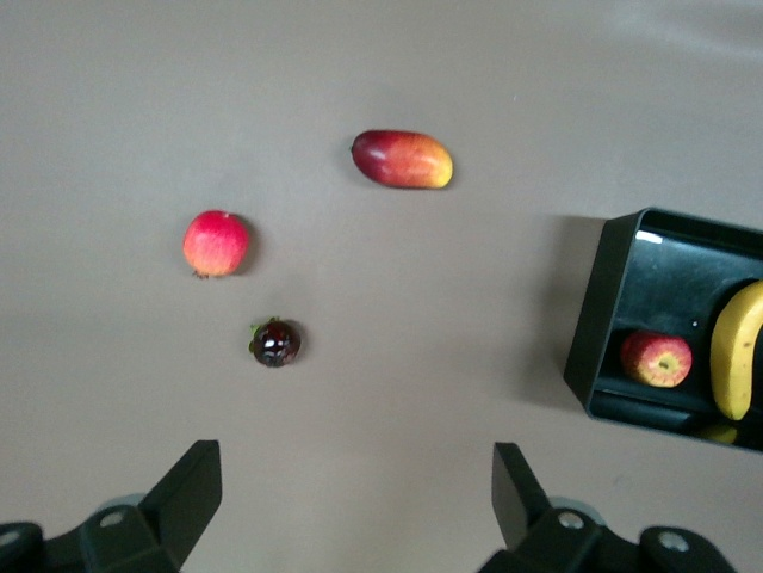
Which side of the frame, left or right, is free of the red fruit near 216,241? right
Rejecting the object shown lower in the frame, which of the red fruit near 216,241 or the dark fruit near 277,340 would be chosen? the red fruit
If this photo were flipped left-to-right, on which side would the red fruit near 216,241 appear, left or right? right
